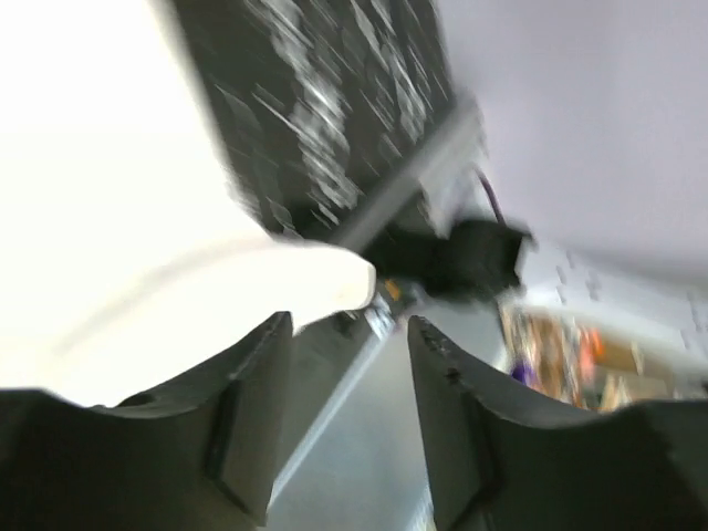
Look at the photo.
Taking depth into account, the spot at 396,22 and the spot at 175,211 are 12.5 inches apart.
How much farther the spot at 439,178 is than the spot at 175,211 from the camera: 11.0 inches.
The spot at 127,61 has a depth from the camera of 9.8 inches.
